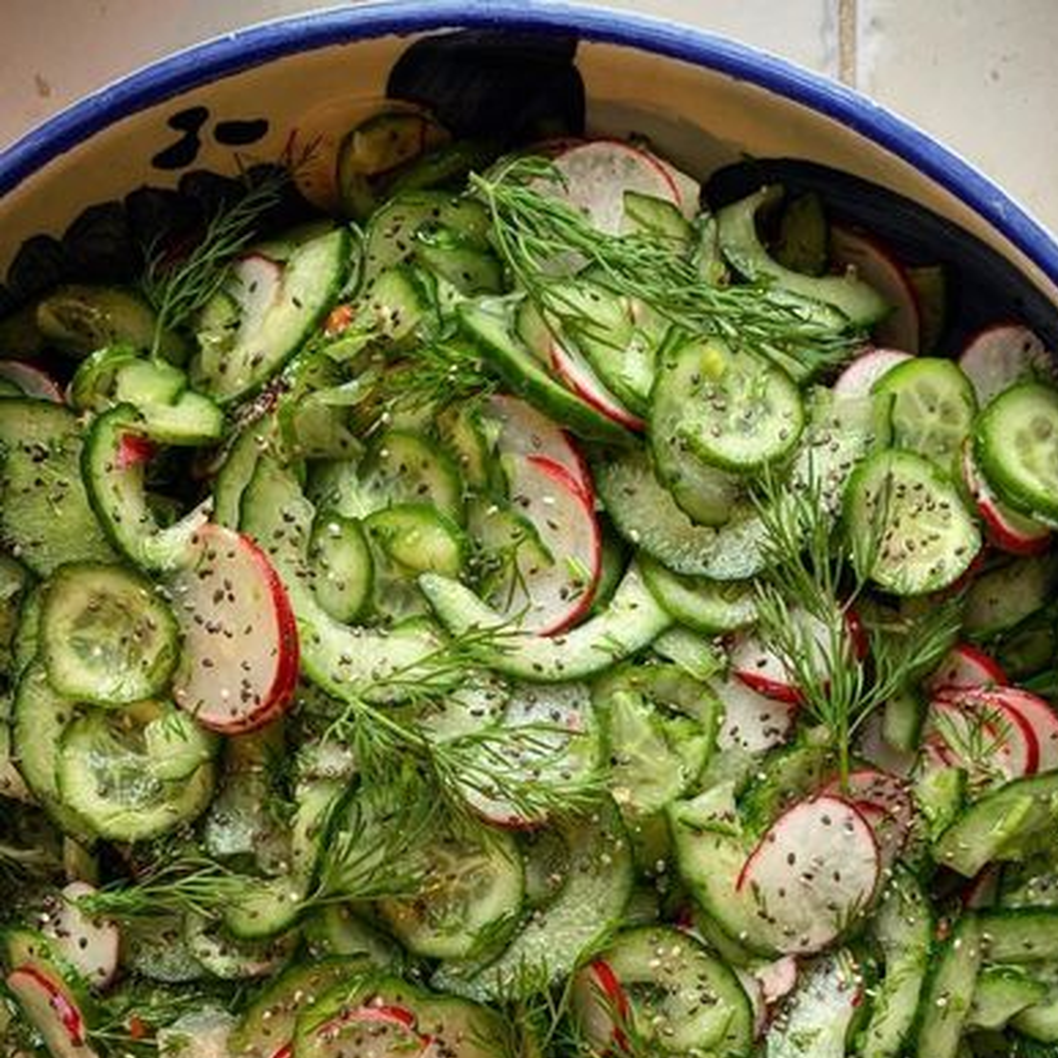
Calculate the distance from the radish slice with white flesh @ (233, 632) to the cucumber slice with green skin @ (553, 649). In centimeters, please. Tell me briefly. -> approx 5.6 cm
Tell me the actual length of the radish slice with white flesh @ (233, 632). In centimeters, please. Tell me briefly. -> Best guess, 3.5 cm.
Please tell me how long the fresh dill sprig @ (638, 269) is. In centimeters, please. Tell me briefly. -> 7.2 cm.
If you measured the cucumber slice with green skin @ (553, 649) with a tape, what would you get along its longest side in centimeters? Tell me briefly. -> around 4.0 cm
